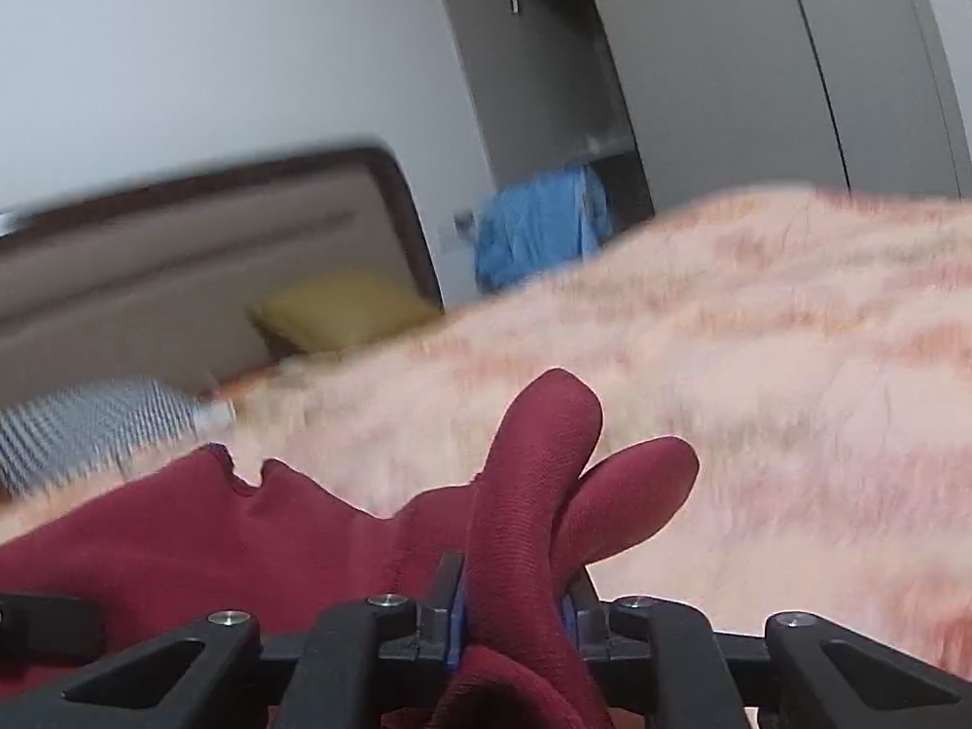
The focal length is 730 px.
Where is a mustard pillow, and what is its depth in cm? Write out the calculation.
Location: (355, 307)
Endpoints: (266, 330), (414, 293)
Span in the image = sqrt((414 - 266)^2 + (330 - 293)^2) = 153 px
Actual span: about 38.2 cm
Depth = focal length * actual span / span in the image = 730 * 38.2 / 153 = 182.3 cm
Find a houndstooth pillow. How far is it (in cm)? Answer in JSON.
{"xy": [42, 443], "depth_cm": 104.1}
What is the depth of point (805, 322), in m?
0.713
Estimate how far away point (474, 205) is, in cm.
273.3
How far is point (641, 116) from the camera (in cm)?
276.3
